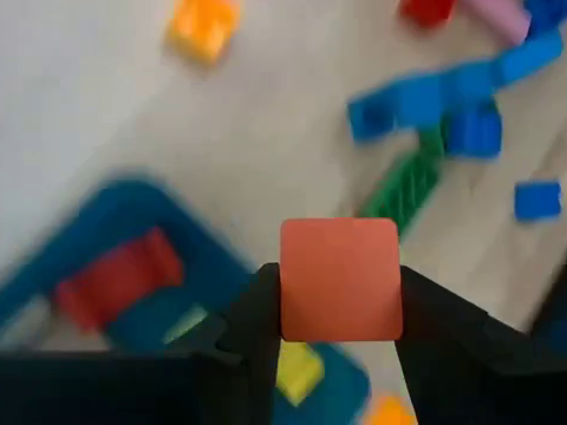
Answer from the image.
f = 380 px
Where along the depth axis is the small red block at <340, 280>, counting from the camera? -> Around 3.7 in.
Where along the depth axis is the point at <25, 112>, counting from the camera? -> Around 8.3 in.
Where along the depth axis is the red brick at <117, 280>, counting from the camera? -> Around 8.2 in.
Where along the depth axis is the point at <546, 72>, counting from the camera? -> Around 13.6 in.
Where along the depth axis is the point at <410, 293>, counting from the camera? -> Around 3.3 in.
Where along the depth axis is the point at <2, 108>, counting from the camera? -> Around 8.1 in.
